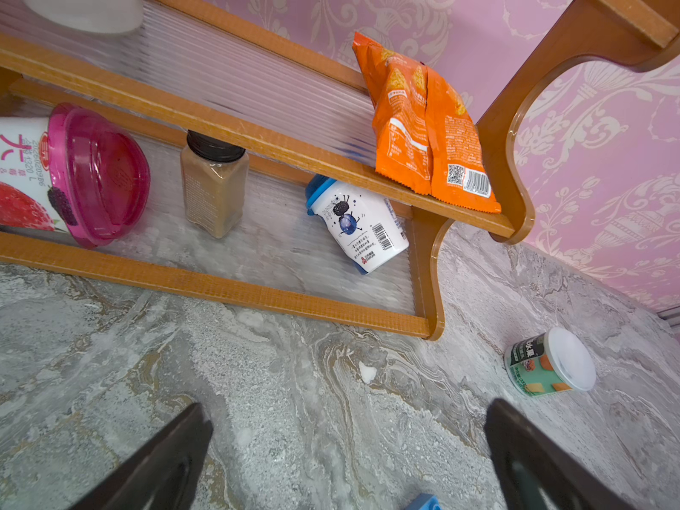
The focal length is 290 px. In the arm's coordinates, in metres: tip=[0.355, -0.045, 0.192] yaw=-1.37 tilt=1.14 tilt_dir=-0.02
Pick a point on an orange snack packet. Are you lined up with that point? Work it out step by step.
Orange snack packet: pixel (392, 73)
Going straight down, the gripper lands at: (252, 447)
Error right in the image ~ 0.029 m
Error up in the image ~ 0.214 m
Image right, in the arm's axes = (cos(yaw), sin(yaw)) = (cos(-1.37), sin(-1.37)) = (0.199, -0.980)
Image up, in the arm's axes = (-sin(yaw), cos(yaw)) = (0.980, 0.199)
Move = error right * image right + error up * image up = 0.029 * (0.199, -0.980) + 0.214 * (0.980, 0.199) = (0.215, 0.014) m
Goal = tip + move = (0.355, -0.045) + (0.215, 0.014) = (0.570, -0.031) m
Length of the move = sqrt(0.215**2 + 0.014**2) = 0.215 m
Lined up (within 0.02 m)? 0.215 >= 0.02, so no
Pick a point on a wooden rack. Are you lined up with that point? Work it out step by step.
Wooden rack: pixel (631, 33)
Going straight down, the gripper lands at: (252, 447)
Error right in the image ~ 0.140 m
Error up in the image ~ 0.188 m
Image right, in the arm's axes = (cos(yaw), sin(yaw)) = (cos(-1.37), sin(-1.37)) = (0.199, -0.980)
Image up, in the arm's axes = (-sin(yaw), cos(yaw)) = (0.980, 0.199)
Move = error right * image right + error up * image up = 0.140 * (0.199, -0.980) + 0.188 * (0.980, 0.199) = (0.212, -0.100) m
Goal = tip + move = (0.355, -0.045) + (0.212, -0.100) = (0.567, -0.145) m
Length of the move = sqrt(0.212**2 + (-0.100)**2) = 0.234 m
Lined up (within 0.02 m)? 0.234 >= 0.02, so no
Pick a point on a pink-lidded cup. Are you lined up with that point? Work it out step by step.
Pink-lidded cup: pixel (58, 173)
Going straight down, the gripper lands at: (252, 447)
Error right in the image ~ -0.166 m
Error up in the image ~ 0.137 m
Image right, in the arm's axes = (cos(yaw), sin(yaw)) = (cos(-1.37), sin(-1.37)) = (0.199, -0.980)
Image up, in the arm's axes = (-sin(yaw), cos(yaw)) = (0.980, 0.199)
Move = error right * image right + error up * image up = -0.166 * (0.199, -0.980) + 0.137 * (0.980, 0.199) = (0.101, 0.190) m
Goal = tip + move = (0.355, -0.045) + (0.101, 0.190) = (0.456, 0.145) m
Length of the move = sqrt(0.101**2 + 0.190**2) = 0.215 m
Lined up (within 0.02 m)? 0.215 >= 0.02, so no
